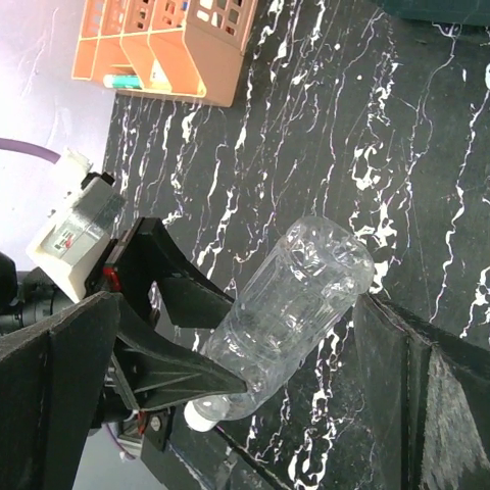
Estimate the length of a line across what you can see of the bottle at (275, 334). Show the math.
Real size ≈ 6.1 cm
Opposite edges: (236, 299), (302, 358)
Size in the image = √((302 − 236)² + (358 − 299)²) = 89 px
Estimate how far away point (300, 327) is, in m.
0.287
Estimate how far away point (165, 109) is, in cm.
67.4
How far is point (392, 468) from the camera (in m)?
0.111
